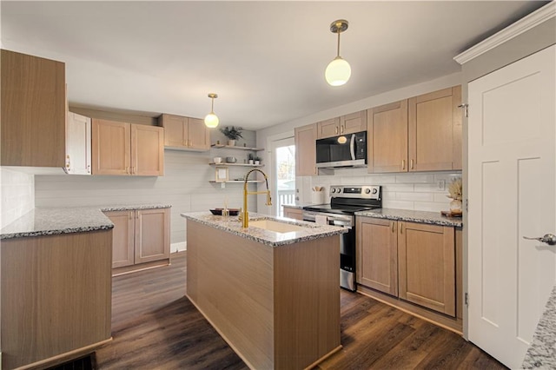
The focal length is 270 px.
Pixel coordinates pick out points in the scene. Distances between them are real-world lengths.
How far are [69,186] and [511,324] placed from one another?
16.8 ft

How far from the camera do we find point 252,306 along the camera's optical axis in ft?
5.98

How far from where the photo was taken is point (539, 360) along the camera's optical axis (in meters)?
0.53

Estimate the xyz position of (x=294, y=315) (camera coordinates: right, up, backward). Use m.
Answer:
(0.10, -0.84, -1.73)

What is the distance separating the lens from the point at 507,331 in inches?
72.1

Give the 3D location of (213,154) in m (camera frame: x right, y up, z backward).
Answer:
(-1.25, 0.60, -5.20)

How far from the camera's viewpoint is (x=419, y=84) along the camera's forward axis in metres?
3.04

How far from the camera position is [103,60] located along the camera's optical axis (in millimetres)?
2406

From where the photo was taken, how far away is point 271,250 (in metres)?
1.64

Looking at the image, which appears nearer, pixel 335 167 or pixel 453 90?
pixel 453 90

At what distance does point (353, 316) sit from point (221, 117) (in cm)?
356

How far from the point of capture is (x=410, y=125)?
286 cm

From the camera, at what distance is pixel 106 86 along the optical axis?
307 centimetres

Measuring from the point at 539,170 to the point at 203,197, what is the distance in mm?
4562

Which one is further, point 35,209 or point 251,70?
point 35,209

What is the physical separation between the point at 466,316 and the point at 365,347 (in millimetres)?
855

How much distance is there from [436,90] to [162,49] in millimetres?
2654

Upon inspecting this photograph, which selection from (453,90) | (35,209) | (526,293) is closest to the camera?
(526,293)

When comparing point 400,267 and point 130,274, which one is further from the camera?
point 130,274

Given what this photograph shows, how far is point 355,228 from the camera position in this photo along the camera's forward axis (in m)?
3.04

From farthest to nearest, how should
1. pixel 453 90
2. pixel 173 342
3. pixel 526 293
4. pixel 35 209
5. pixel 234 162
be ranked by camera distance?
pixel 234 162
pixel 35 209
pixel 453 90
pixel 173 342
pixel 526 293

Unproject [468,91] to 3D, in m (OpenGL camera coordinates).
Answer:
(1.48, 0.72, -2.09)

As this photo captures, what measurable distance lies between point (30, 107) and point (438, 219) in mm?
3211
